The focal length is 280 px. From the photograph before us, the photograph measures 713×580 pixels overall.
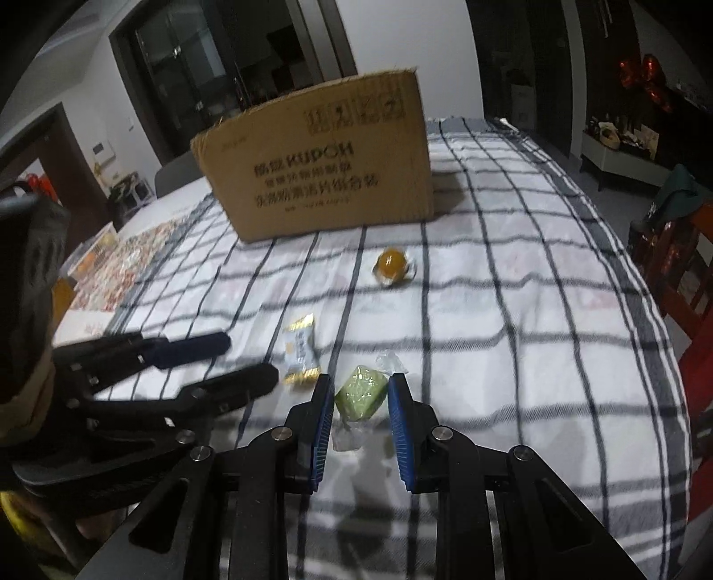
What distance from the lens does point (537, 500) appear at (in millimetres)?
46

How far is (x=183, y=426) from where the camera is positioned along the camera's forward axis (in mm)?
81

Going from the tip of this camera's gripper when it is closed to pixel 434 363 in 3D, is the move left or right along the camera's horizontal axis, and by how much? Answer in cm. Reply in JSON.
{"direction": "right", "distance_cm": 4.6}

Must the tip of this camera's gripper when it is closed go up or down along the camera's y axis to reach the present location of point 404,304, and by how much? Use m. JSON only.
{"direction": "up", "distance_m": 0.039}

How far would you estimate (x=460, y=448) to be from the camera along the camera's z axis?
0.070 metres

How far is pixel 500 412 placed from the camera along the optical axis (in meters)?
0.136

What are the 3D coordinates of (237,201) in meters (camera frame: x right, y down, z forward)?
(-0.137, -0.118, 0.267)

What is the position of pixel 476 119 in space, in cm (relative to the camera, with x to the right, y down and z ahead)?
(27.7, -44.9, 50.2)

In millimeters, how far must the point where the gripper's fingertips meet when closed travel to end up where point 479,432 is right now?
74

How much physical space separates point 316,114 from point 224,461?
0.239m

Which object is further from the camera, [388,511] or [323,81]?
[323,81]

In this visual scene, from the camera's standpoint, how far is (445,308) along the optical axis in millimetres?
194

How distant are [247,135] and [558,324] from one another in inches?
11.93

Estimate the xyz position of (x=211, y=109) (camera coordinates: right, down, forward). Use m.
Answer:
(-0.971, -1.289, 1.251)

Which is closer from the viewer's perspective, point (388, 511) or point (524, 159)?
point (388, 511)

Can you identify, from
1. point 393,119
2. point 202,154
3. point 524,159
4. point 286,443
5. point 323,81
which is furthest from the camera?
point 323,81

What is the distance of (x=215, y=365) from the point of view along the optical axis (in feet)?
0.686

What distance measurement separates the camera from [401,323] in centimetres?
19.5

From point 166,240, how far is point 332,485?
0.556 meters

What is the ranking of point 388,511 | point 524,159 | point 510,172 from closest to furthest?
point 388,511
point 510,172
point 524,159

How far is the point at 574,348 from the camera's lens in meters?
0.145

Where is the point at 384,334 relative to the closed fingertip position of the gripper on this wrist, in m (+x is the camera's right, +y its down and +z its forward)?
(0.015, -0.018, 0.062)

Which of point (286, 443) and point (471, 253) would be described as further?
point (471, 253)

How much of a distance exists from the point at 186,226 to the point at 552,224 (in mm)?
605

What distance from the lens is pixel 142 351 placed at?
12.2 cm

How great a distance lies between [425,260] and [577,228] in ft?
0.575

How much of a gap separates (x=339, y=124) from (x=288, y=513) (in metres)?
0.282
